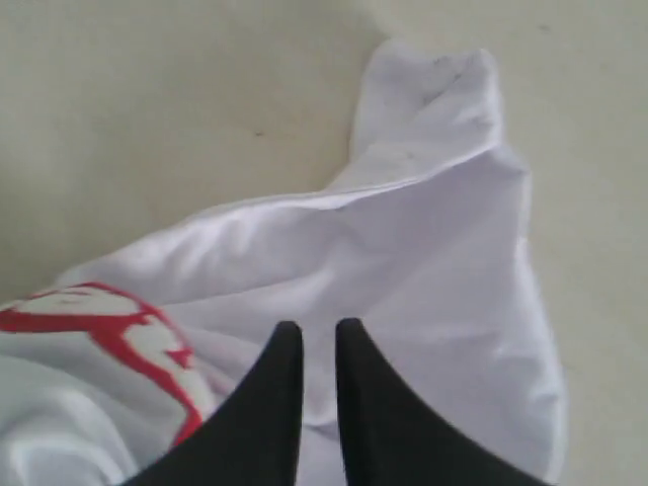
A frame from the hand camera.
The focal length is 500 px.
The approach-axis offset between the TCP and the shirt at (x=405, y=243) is 16.4 cm.
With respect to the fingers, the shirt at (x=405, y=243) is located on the right.
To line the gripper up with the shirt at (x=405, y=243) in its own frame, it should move 4.8 cm right and 3.8 cm down.
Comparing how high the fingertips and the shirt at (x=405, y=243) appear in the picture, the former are lower.
